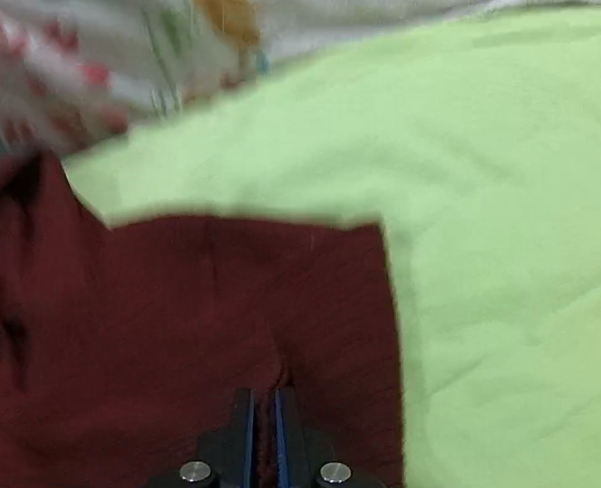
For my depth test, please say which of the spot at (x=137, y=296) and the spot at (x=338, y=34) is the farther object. spot at (x=338, y=34)
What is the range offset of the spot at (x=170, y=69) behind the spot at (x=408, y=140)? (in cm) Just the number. 10.9
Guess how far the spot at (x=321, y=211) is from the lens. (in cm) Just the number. 20.6
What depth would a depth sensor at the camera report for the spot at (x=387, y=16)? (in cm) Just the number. 32.4
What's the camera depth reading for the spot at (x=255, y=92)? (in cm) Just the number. 31.9
